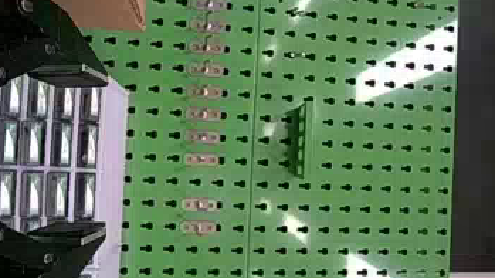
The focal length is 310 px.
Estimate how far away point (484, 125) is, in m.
1.516
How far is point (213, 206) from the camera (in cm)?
66.6
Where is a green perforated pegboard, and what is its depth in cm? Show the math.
Pixel: (328, 182)
Opposite edges: (128, 151), (451, 151)
Size in the image = 451 − 128 = 323 px
Actual size ≈ 75.7 cm
Distance from the camera = focal length × actual size / size in the image = 310 × 75.7 / 323 = 72.7 cm
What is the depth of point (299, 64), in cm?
69.3
